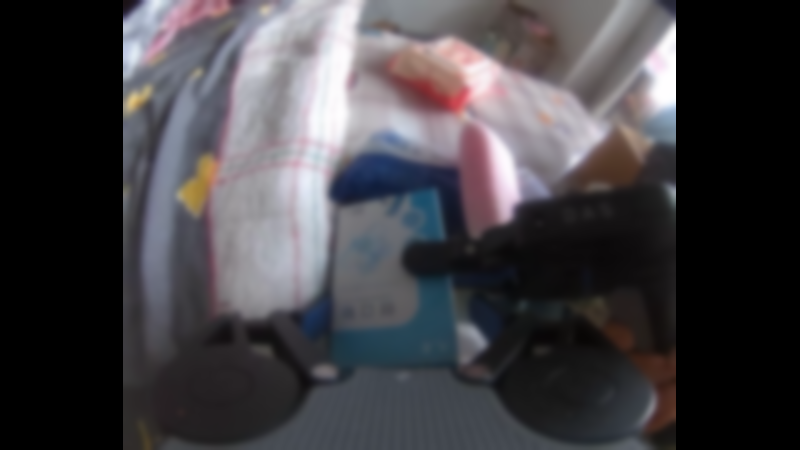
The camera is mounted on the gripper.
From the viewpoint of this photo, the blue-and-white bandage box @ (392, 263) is 14 cm away.
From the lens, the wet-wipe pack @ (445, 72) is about 28 cm away.
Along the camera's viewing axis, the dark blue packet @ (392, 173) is 19 cm out.
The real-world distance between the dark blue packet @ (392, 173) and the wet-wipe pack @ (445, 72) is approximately 20 cm.
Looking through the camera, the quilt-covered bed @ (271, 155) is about 17 cm away.
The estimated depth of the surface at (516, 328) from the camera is 8 cm.
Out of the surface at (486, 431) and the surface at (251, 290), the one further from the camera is the surface at (251, 290).
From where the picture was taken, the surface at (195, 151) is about 17 cm away.
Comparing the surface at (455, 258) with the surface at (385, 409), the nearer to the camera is the surface at (385, 409).
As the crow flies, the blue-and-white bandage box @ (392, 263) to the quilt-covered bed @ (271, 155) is 12 cm.
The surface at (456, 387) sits 5 cm from the camera.
